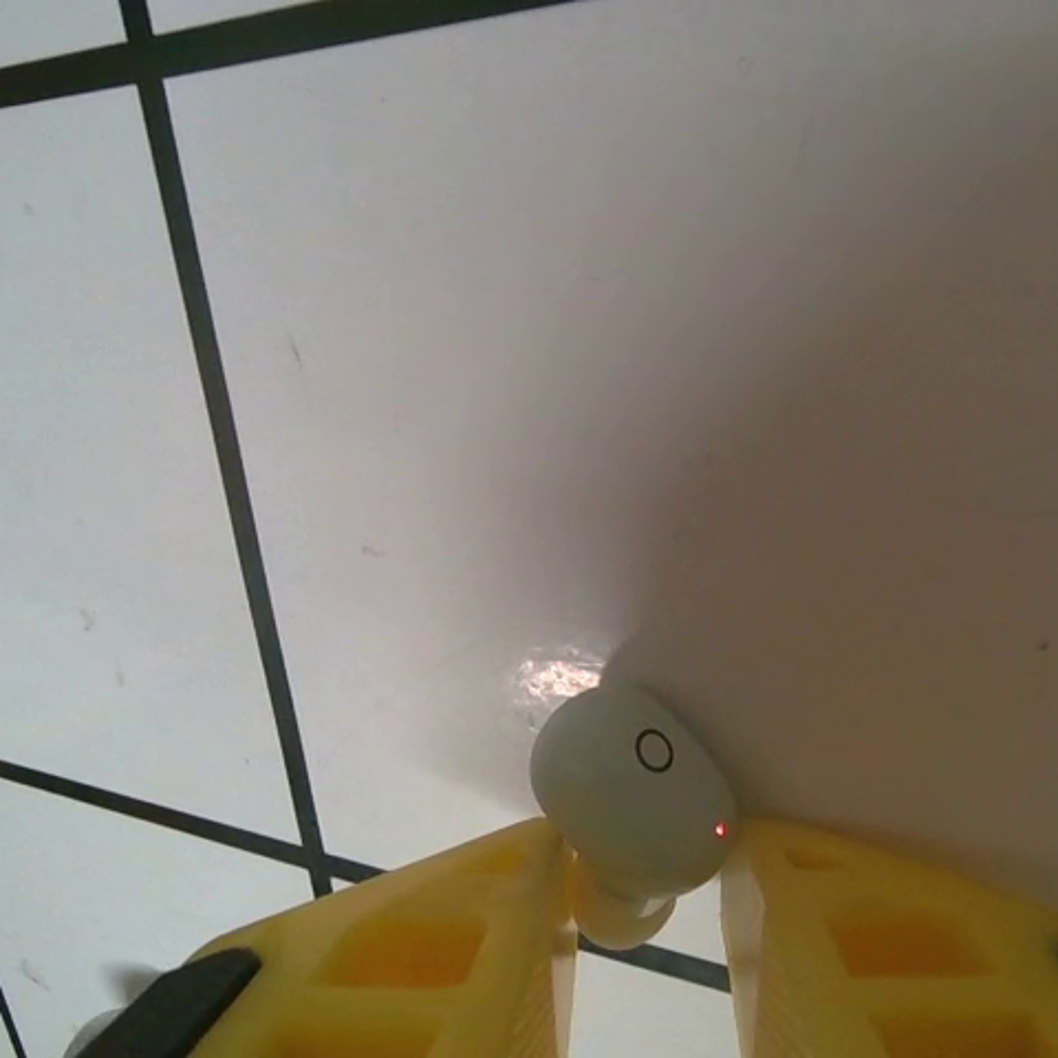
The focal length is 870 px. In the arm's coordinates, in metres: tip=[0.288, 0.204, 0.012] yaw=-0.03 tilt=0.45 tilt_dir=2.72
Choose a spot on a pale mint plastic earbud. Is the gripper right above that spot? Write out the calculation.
Pale mint plastic earbud: at (633, 783)
Spot straight below the gripper: (655, 859)
Gap right in the picture ≈ 0.000 m
Gap up in the picture ≈ 0.012 m
Picture right, in the arm's axes = (cos(yaw), sin(yaw)) = (cos(-0.03), sin(-0.03)) = (1.000, -0.030)
Picture up, in the arm's axes = (-sin(yaw), cos(yaw)) = (0.030, 1.000)
Move = gap right × picture right + gap up × picture up = 0.000 × (1.000, -0.030) + 0.012 × (0.030, 1.000) = (0.000, 0.012) m
Target = tip + move = (0.288, 0.204) + (0.000, 0.012) = (0.288, 0.216) m
Length of the move = √(0.000² + 0.012²) = 0.012 m
Lined up (within 0.02 m)? 0.012 < 0.02, so yes
